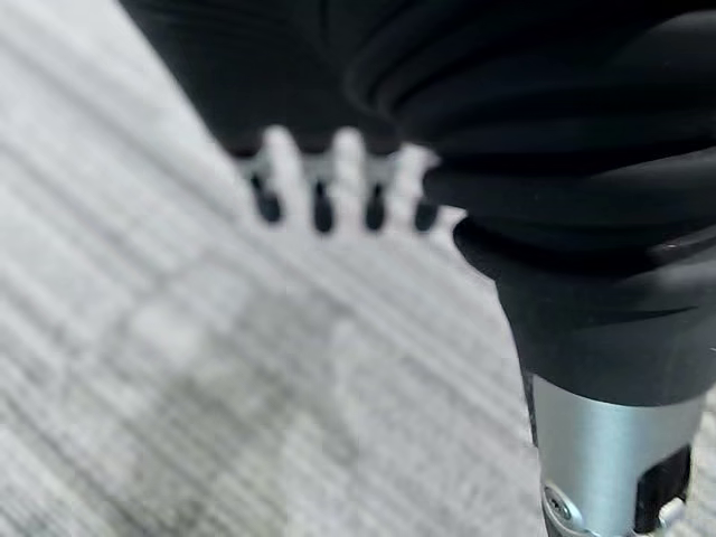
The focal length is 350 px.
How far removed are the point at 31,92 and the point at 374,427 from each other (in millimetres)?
399

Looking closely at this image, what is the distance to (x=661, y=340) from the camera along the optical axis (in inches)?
2.60

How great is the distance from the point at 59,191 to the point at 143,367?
15.2 centimetres

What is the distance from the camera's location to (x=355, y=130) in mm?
116

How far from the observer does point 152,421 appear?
229 mm

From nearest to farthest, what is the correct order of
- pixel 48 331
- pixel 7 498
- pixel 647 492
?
pixel 647 492, pixel 7 498, pixel 48 331

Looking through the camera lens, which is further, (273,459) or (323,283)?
(323,283)

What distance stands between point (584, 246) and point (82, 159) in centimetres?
35.5

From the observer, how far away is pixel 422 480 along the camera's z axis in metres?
0.27

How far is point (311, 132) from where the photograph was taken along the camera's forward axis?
11.2 cm

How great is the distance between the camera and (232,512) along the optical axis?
0.739 ft

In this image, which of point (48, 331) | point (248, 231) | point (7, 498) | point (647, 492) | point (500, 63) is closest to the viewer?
point (500, 63)

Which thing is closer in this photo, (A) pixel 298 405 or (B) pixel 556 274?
(B) pixel 556 274

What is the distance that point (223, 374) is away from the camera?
0.25m

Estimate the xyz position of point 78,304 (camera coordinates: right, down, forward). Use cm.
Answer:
(-19.6, 1.1, 24.0)

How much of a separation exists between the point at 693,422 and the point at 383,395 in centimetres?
22.7

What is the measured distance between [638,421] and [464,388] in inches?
9.85

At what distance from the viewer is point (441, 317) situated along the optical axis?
1.115 feet

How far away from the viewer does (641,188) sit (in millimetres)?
51

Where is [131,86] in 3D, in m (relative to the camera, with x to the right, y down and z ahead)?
(-0.212, -0.183, 0.318)

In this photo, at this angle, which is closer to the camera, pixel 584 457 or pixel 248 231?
pixel 584 457

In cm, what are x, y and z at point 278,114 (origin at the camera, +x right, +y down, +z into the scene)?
(-2.5, -5.0, 10.1)

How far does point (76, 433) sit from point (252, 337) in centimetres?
11.7
